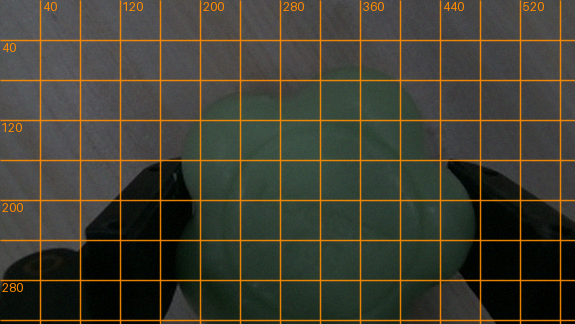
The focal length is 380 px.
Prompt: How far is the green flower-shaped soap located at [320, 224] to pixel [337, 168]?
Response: About 10 mm apart.

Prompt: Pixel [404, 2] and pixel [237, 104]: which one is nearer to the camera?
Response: Pixel [237, 104] is nearer the lens.

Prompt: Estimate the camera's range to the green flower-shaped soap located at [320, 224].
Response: I'd say 64 mm.

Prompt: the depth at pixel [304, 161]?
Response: 62 mm.

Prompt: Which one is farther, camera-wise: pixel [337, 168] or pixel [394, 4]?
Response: I think pixel [394, 4].

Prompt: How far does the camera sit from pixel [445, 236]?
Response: Looks like 66 mm.

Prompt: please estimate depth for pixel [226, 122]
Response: 67 mm from the camera.

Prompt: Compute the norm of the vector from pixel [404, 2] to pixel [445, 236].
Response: They're about 71 mm apart.

